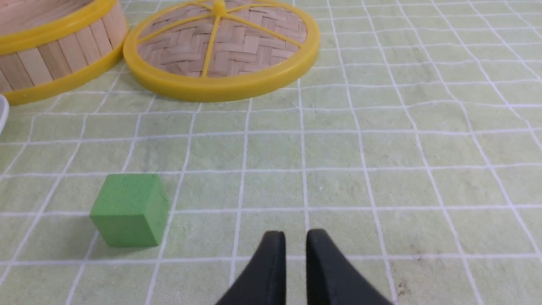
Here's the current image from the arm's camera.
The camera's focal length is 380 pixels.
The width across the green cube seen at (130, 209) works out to 5 cm.
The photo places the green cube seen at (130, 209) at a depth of 24 cm.
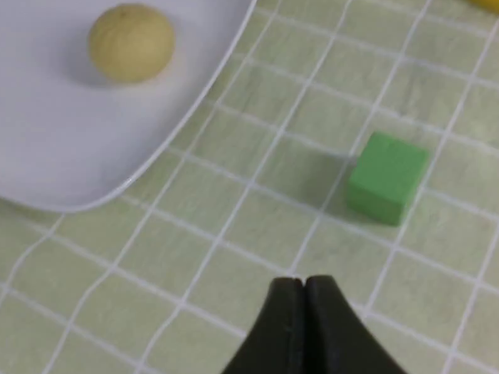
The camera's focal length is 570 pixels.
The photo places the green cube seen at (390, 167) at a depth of 32 cm.
